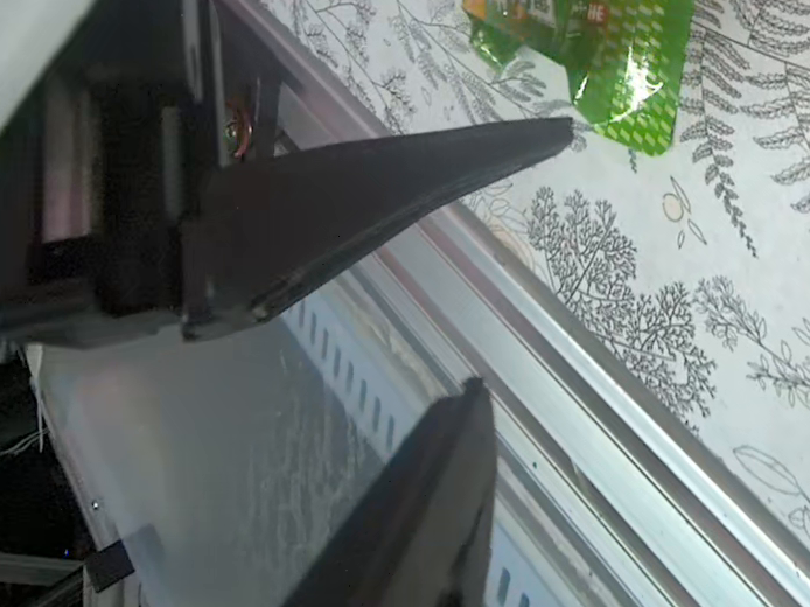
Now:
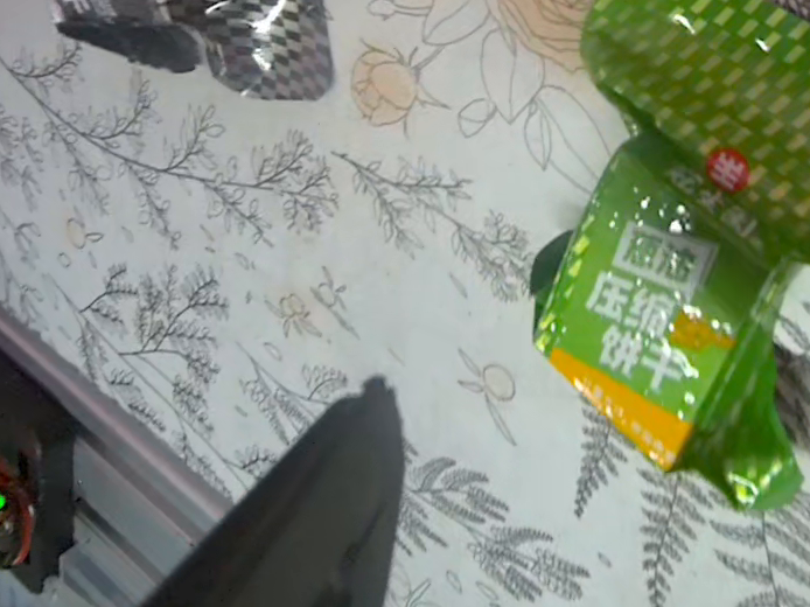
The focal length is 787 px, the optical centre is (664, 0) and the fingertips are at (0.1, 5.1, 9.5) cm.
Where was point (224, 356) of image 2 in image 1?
[380, 1]
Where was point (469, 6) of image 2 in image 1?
out of view
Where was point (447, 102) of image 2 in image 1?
out of view
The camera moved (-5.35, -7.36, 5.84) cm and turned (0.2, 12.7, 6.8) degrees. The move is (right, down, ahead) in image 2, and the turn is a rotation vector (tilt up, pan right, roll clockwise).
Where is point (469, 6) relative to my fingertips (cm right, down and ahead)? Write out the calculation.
Same point in image 1: out of view, so can't triangulate
Depth by eye ≈ 15.9 cm
Right of the camera = (x - centre x) · depth / focal length = (469 - 664) · 15.9 / 787 = -3.9 cm
Down from the camera = (y - centre y) · depth / focal length = (6 - 0) · 15.9 / 787 = 0.1 cm
Offset = (right, down, depth) - fingertips = (-3.9, 0.1, 15.9) - (0.1, 5.1, 9.5) = (-4.0, -5.0, 6.4) cm
Between the fingers? no
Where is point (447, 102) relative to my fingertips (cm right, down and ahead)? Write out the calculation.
Same point in image 1: out of view, so can't triangulate
Depth by eye ≈ 16.6 cm
Right of the camera ≈ -4.6 cm
Down from the camera ≈ 2.0 cm
Offset = (right, down, depth) - fingertips = (-4.6, 2.0, 16.6) - (0.1, 5.1, 9.5) = (-4.7, -3.1, 7.1) cm
Between the fingers? no
